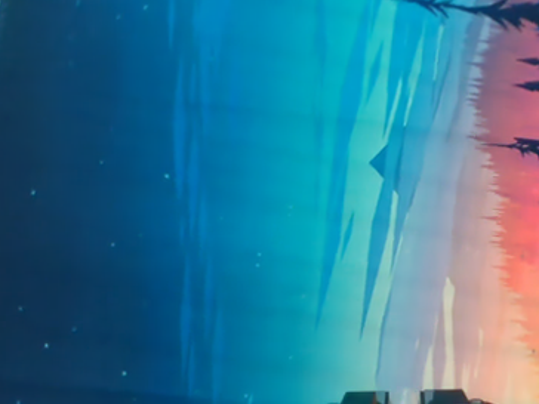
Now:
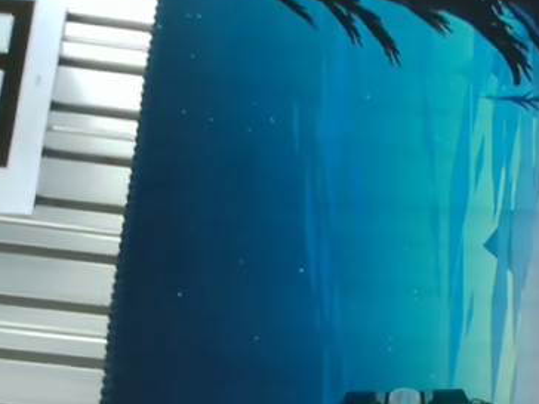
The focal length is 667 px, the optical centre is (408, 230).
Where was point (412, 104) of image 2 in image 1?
[305, 0]
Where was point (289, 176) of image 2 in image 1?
[161, 72]
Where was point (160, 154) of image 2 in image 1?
[21, 35]
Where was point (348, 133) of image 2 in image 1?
[231, 28]
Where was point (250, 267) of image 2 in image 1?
[113, 168]
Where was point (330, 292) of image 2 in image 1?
[198, 201]
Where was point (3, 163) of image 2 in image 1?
out of view
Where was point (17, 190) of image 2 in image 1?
out of view
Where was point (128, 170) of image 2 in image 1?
out of view
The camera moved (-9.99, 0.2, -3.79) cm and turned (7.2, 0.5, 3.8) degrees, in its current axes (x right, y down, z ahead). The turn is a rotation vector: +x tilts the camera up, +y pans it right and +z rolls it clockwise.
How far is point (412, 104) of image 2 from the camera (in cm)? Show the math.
Match in image 1: (305, 0)
Lens distortion: small
With the camera's turn undone = (305, 0) rotated by (-7.2, -0.5, -3.8) degrees = (291, 97)
Disparity in x = 291 - 412 = -121 px
Pixels from centre = 291 - 408 = -117 px
Depth = (focal length × move right - pixels from centre × move ahead) / disparity = (667 × (-9.99) - (-117) × (-3.79)) / (-121) = (-6663.33 - 443.43) / (-121) = -7106.76 / (-121) = 58.7 cm
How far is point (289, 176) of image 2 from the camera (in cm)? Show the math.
Match in image 1: (161, 72)
Lens distortion: small
With the camera's turn undone = (161, 72) rotated by (-7.2, -0.5, -3.8) degrees = (152, 174)
Disparity in x = 152 - 289 = -137 px
Pixels from centre = 152 - 408 = -256 px
Depth = (focal length × move right - pixels from centre × move ahead) / disparity = (667 × (-9.99) - (-256) × (-3.79)) / (-137) = (-6663.33 - 970.24) / (-137) = -7633.57 / (-137) = 55.7 cm
